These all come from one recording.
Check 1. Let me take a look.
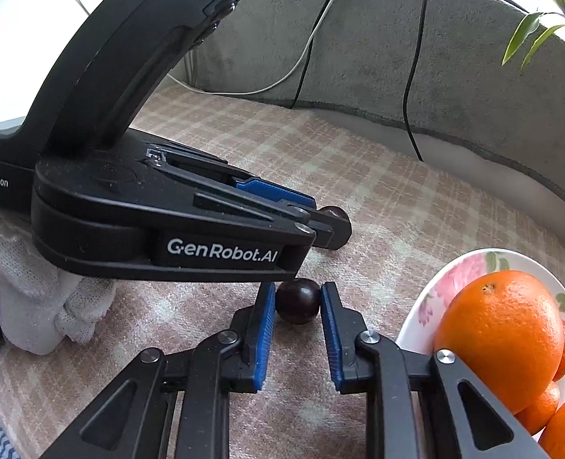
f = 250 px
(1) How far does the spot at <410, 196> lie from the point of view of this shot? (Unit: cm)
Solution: 19.1 cm
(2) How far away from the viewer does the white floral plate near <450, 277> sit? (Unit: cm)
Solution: 10.8 cm
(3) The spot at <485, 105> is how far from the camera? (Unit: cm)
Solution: 16.2 cm
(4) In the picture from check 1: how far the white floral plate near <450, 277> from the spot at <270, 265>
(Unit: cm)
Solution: 9.6 cm
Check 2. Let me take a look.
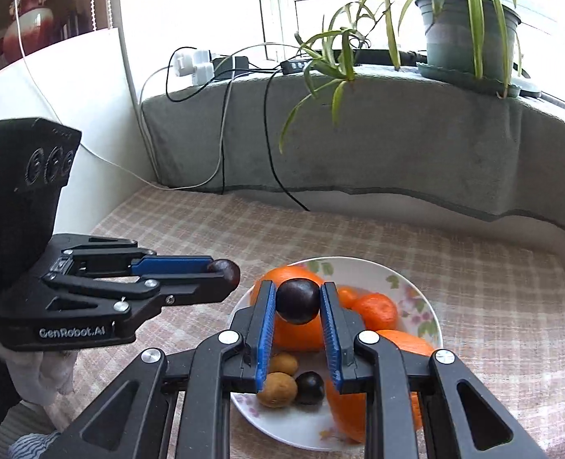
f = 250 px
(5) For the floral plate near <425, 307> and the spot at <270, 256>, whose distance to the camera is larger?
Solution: the spot at <270, 256>
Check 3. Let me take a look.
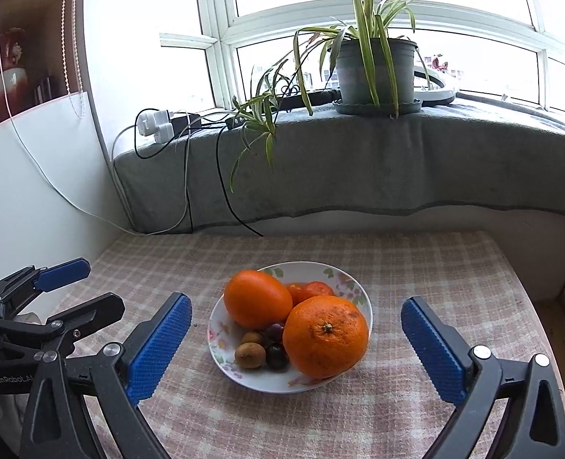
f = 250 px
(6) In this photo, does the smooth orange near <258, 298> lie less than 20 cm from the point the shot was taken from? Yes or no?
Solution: no
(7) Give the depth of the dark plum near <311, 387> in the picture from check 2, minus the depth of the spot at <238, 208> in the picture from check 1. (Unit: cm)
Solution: 8.6 cm
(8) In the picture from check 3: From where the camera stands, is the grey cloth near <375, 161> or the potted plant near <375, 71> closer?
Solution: the potted plant
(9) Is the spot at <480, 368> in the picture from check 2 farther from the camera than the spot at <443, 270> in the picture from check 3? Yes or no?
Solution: no
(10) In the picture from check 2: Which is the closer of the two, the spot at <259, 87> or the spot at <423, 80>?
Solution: the spot at <423, 80>
